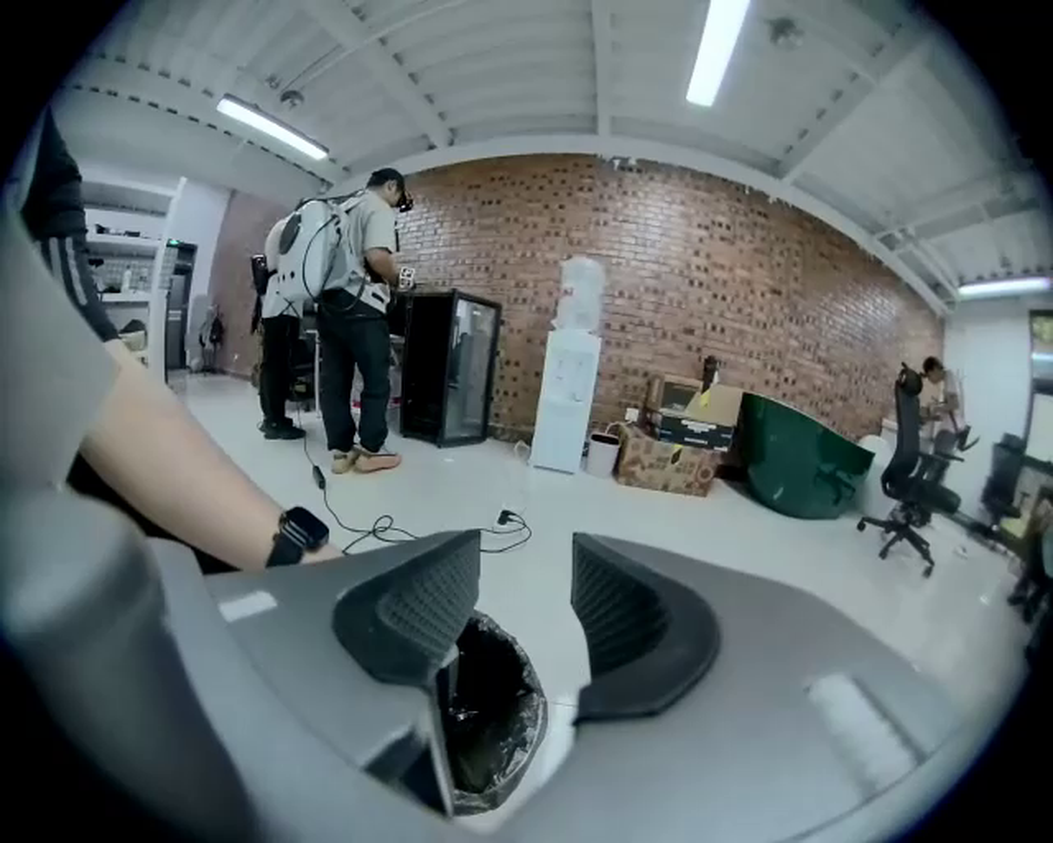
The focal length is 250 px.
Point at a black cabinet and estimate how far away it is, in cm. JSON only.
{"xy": [449, 387], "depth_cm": 168.0}
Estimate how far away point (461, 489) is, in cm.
118.8
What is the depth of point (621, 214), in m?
1.541
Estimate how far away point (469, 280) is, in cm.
190.2
